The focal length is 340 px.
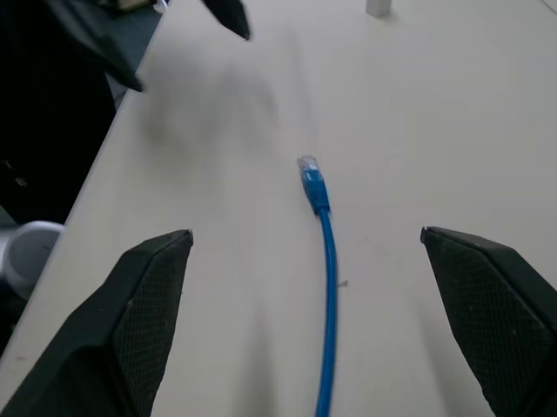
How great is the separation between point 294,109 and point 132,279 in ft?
0.770

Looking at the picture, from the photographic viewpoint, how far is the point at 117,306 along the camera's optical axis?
0.061m

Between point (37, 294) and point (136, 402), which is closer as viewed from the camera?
point (136, 402)

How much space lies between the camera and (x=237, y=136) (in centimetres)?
26.2

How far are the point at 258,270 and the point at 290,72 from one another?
203 millimetres

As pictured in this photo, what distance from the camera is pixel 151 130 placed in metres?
0.275

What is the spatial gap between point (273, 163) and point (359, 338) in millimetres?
129

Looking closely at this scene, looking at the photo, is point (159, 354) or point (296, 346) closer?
point (159, 354)

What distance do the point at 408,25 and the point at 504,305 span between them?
35.9 cm

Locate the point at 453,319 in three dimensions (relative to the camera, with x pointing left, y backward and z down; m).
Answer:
(-0.045, -0.086, 0.028)

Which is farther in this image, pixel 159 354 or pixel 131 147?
pixel 131 147

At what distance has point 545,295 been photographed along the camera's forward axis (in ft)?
0.203

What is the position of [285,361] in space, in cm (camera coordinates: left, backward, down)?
(-0.5, -15.6, 7.0)

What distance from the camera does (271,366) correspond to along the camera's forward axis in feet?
0.511

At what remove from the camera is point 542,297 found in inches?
2.43

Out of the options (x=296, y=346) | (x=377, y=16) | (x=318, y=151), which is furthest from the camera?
(x=377, y=16)

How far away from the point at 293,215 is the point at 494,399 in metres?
0.147

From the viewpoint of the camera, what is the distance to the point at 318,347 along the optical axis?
158 millimetres

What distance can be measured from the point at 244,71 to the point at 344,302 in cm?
23.6

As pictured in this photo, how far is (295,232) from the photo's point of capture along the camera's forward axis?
19.9cm

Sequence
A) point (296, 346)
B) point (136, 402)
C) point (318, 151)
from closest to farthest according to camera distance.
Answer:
point (136, 402) → point (296, 346) → point (318, 151)

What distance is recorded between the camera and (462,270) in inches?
3.18

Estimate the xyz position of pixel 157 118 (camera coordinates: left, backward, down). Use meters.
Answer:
(0.096, -0.284, -0.075)
